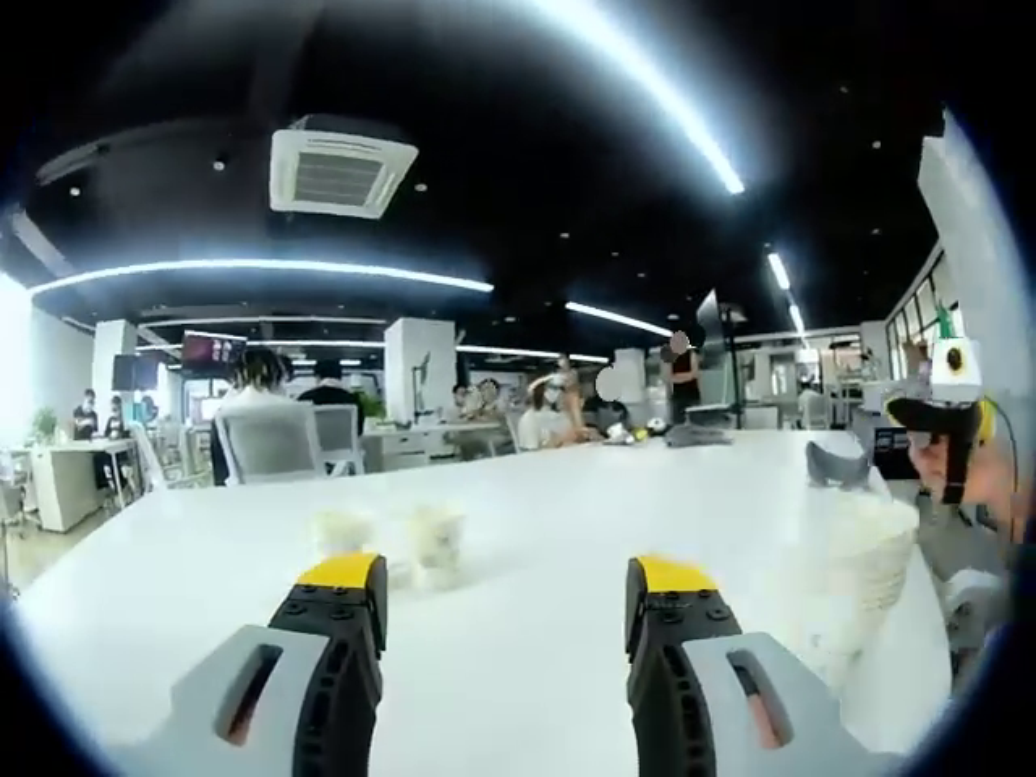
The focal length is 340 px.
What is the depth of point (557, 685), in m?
0.173
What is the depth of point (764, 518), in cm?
40.2
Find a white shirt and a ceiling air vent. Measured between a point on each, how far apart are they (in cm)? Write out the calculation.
White shirt: at (538, 424), depth ≈ 186.5 cm
Ceiling air vent: at (335, 174), depth ≈ 164.9 cm
Offset in the image plane ≈ 208.8 cm
Depth offset = 186.5 − 164.9 = 21.6 cm
Total distance = √(offset in the image plane² + depth offset²) = √(208.8² + 21.6²) = 209.9 cm
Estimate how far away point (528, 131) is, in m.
1.786
